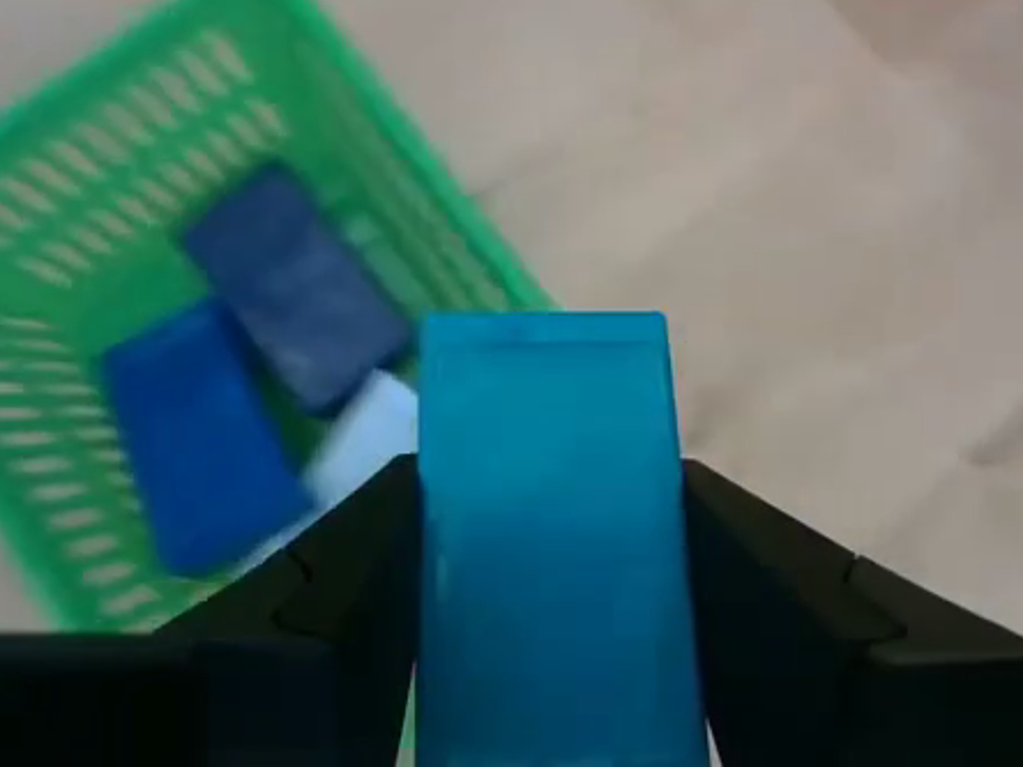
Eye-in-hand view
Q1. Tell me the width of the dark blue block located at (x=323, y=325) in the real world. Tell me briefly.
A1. About 1.3 inches, judging by the image.

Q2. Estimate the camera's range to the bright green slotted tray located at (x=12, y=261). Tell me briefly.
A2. Roughly 7.1 inches.

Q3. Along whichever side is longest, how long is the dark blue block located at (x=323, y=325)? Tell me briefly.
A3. Roughly 2.3 inches at its longest.

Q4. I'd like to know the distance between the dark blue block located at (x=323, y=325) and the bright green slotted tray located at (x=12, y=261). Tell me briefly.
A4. roughly 3.0 inches

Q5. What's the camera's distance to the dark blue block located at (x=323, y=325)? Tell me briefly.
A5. 7.4 inches from the camera.

